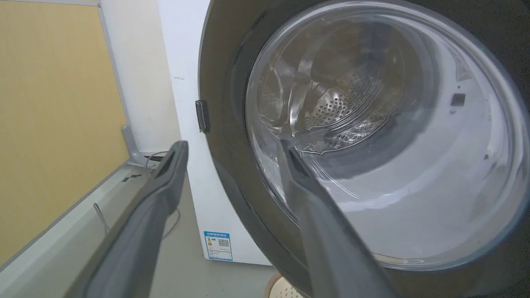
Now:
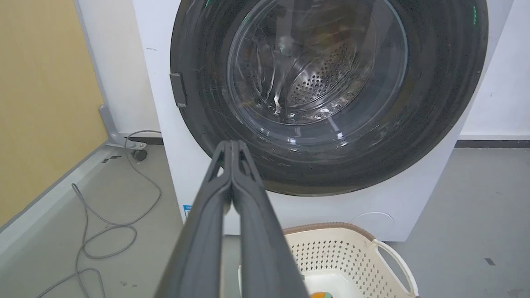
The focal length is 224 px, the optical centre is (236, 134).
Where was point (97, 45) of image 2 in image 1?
[121, 70]
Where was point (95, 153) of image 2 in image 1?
[117, 172]
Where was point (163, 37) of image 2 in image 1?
[187, 66]
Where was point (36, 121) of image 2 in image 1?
[63, 142]
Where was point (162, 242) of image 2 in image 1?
[181, 266]
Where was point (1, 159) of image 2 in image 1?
[30, 180]
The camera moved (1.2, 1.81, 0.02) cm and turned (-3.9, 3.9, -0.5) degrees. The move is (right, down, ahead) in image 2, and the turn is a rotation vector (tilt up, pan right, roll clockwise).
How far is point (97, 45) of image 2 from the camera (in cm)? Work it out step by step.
Same point in image 1: (121, 70)
Lens distortion: small
With the camera's turn undone = (121, 70) rotated by (3.9, -3.9, 0.5) degrees = (99, 49)
Shift in y = 49 − 45 = 4 px, too small to triangulate
Depth by eye ≈ 93.5 cm
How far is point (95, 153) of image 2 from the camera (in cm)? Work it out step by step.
Same point in image 1: (117, 172)
Lens distortion: small
With the camera's turn undone = (117, 172) rotated by (3.9, -3.9, 0.5) degrees = (98, 157)
Shift in y = 157 − 153 = 4 px, too small to triangulate
Depth by eye ≈ 103.8 cm
